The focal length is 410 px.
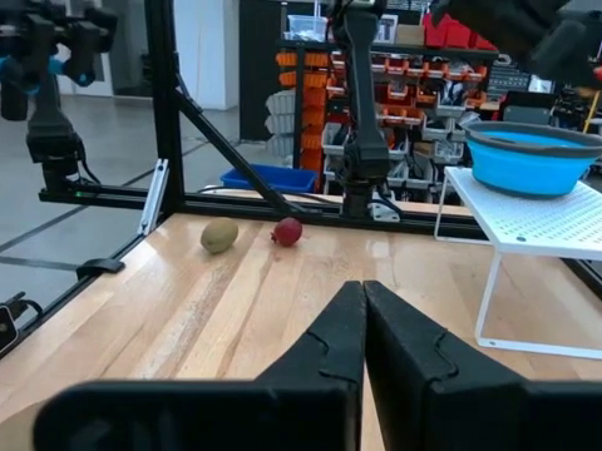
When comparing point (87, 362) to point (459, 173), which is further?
point (459, 173)

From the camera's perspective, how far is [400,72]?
2.219m

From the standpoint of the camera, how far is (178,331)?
0.477 m

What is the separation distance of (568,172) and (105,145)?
4.249m

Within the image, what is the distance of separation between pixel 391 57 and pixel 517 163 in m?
1.962

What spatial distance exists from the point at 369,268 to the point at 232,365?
0.932 feet

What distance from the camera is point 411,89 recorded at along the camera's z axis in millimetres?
2298

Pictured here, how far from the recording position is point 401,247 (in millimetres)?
704

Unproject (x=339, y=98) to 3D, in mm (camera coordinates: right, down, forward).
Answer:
(249, -815, 2589)

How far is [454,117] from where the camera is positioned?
219.5 centimetres

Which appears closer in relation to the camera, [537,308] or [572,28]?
[572,28]

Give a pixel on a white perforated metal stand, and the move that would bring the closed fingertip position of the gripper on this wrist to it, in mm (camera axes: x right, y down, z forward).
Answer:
(590, 236), offset (307, -7, 324)

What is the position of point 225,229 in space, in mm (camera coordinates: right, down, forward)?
(-121, 7, 661)

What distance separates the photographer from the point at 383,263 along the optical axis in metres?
0.647

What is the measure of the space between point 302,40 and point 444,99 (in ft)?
3.156

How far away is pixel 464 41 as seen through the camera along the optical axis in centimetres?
218.2

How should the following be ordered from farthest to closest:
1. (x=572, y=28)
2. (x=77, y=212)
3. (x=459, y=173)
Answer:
(x=77, y=212), (x=459, y=173), (x=572, y=28)

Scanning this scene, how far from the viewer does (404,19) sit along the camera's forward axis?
2.345m
